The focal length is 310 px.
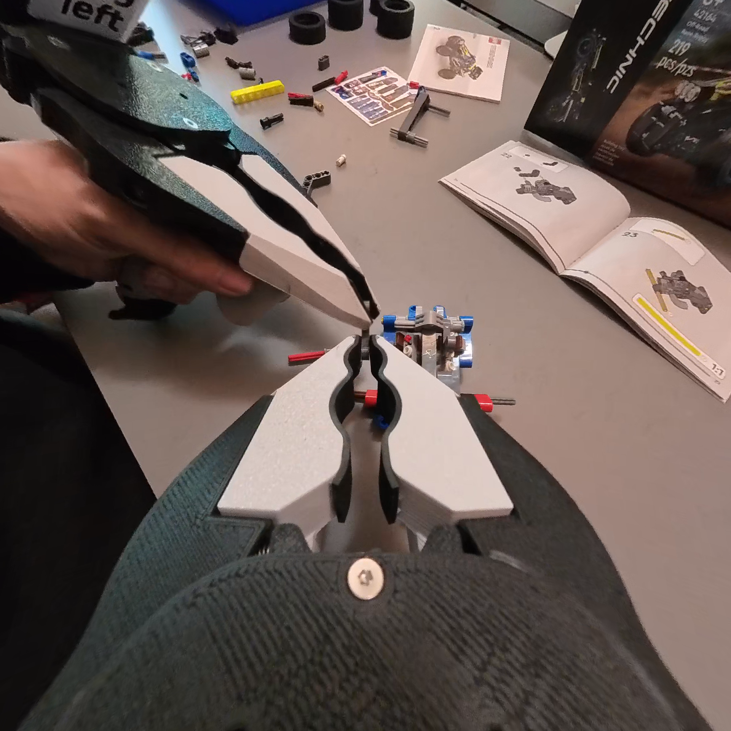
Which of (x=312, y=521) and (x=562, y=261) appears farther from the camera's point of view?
(x=562, y=261)

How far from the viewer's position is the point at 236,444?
0.078 m

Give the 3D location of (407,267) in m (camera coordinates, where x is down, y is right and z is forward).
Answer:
(-0.077, 0.033, 0.240)

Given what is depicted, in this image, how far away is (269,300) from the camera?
15.0cm

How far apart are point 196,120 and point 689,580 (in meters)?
0.334

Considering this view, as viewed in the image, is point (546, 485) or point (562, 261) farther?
point (562, 261)

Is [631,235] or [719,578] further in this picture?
[631,235]

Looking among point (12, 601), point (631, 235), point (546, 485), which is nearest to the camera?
point (546, 485)

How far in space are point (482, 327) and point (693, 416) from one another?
14.5 centimetres

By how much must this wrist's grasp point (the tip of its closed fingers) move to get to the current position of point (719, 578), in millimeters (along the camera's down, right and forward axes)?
(129, 190, 12)

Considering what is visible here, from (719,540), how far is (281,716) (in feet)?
0.835

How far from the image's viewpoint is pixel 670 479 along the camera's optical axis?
0.184 metres

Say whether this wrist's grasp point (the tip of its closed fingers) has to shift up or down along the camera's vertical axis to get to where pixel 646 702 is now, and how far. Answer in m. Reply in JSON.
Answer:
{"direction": "down", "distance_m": 0.057}

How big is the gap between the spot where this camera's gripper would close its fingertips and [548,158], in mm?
286

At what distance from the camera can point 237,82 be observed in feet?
1.075

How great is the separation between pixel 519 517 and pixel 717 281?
1.028 feet

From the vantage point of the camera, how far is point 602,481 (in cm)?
18.2

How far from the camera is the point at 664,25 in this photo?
215mm

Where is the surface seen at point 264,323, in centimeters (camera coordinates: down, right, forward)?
(-2.9, -7.1, 21.4)

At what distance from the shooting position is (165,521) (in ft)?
0.201

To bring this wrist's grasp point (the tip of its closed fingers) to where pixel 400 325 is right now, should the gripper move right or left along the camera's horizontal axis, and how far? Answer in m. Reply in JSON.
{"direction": "right", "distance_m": 0.021}

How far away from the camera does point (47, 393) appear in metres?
0.177

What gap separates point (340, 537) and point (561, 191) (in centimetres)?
31.8

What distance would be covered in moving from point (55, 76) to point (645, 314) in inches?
13.17

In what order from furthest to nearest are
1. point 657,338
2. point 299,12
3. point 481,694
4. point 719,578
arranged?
point 299,12, point 657,338, point 719,578, point 481,694

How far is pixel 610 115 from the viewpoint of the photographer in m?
0.263

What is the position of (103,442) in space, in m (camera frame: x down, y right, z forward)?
(0.045, -0.151, 0.176)
